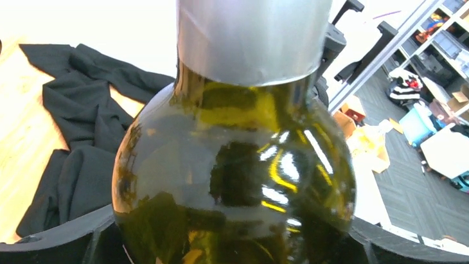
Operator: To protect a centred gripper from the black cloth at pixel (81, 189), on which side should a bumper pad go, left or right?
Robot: left
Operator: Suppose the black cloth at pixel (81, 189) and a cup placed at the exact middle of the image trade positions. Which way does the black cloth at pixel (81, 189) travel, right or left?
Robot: right
